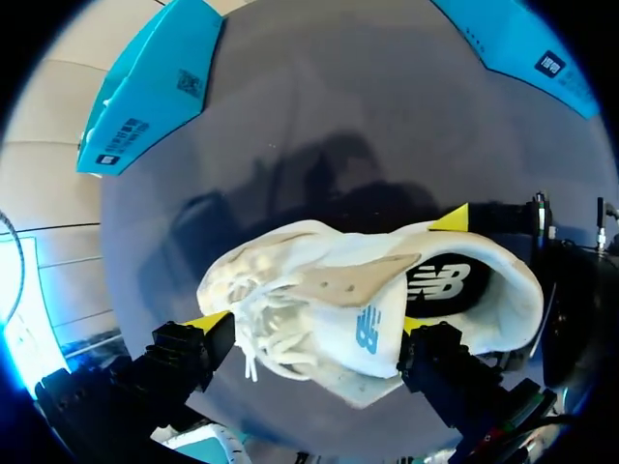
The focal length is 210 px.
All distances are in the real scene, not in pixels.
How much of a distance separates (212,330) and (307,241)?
0.092 metres

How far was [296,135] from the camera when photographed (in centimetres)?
19.6

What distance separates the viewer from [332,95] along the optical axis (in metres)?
0.180

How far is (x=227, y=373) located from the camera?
0.263 meters

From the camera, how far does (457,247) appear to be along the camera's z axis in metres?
0.091

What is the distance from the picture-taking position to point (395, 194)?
6.83 inches

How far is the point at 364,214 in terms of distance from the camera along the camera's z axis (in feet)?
0.604

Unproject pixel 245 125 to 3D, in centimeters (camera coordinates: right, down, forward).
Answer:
(-7.6, -13.5, 21.4)

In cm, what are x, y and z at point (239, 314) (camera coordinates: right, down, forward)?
(-4.7, 5.3, 12.7)

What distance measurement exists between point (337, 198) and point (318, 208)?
0.066 ft

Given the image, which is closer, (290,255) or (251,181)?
(290,255)

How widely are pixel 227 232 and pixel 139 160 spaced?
12.08 inches

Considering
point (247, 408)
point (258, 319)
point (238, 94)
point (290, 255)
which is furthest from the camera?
point (247, 408)

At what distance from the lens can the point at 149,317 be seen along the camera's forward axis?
0.329 metres

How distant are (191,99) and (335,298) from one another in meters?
0.312

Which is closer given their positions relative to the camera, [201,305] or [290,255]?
[290,255]

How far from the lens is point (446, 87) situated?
0.457 feet
